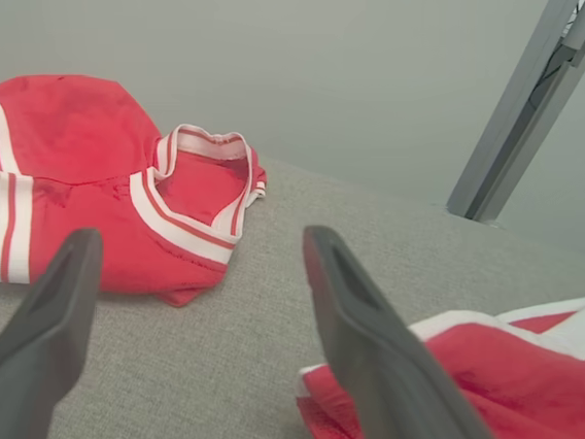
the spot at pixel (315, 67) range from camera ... 26.8 inches
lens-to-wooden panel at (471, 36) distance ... wooden panel not found
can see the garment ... yep
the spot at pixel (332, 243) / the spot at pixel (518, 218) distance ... 27.9 inches
